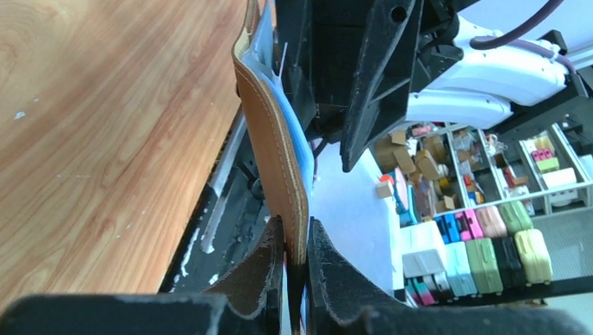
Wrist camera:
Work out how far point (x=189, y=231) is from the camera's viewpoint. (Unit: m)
0.310
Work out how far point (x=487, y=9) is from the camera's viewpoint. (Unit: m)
0.695
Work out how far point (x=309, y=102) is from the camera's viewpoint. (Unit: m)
0.222
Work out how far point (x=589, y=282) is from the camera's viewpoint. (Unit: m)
3.583
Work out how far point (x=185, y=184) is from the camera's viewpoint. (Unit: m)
0.323
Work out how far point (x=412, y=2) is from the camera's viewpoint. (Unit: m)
0.181
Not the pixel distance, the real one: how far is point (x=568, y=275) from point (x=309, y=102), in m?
4.572
